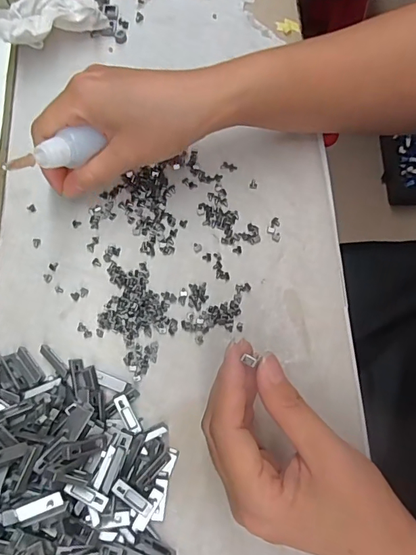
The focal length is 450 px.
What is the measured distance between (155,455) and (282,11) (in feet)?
1.120

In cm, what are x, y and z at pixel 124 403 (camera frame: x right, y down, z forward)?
(-4.9, 7.4, 25.9)

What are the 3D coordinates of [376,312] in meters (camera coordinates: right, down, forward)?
(0.140, 0.030, 0.384)

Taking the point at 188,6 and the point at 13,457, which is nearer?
the point at 13,457

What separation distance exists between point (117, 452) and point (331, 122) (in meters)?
0.238

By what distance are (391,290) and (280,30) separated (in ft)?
0.746

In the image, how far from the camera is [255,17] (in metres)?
0.358

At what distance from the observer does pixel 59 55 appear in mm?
340

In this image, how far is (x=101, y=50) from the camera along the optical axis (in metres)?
0.348

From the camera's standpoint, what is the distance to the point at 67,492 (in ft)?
0.748

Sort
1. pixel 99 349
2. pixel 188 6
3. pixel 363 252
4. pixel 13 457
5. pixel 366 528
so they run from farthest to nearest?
pixel 363 252
pixel 188 6
pixel 99 349
pixel 13 457
pixel 366 528

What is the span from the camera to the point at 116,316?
11.16 inches

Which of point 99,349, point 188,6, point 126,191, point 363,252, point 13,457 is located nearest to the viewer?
point 13,457

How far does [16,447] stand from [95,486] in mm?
47

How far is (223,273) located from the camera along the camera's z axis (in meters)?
0.293

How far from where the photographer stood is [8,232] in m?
0.300

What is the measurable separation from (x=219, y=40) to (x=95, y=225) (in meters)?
0.177

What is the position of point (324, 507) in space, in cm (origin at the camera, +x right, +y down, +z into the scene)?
(4.9, 9.8, 19.1)

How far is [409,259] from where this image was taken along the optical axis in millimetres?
404

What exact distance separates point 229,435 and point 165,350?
9.2cm

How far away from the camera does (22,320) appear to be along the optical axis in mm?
283

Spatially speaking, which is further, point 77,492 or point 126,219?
point 126,219
